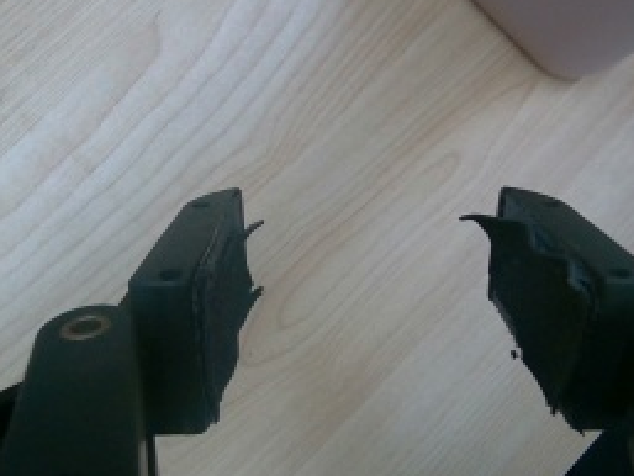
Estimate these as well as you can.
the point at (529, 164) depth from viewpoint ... 22.9 centimeters
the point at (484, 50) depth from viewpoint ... 23.2 centimeters
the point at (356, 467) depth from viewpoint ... 21.8 centimeters
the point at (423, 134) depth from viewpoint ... 22.8 centimeters
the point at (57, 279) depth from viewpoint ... 22.0 centimeters
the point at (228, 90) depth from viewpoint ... 22.7 centimeters
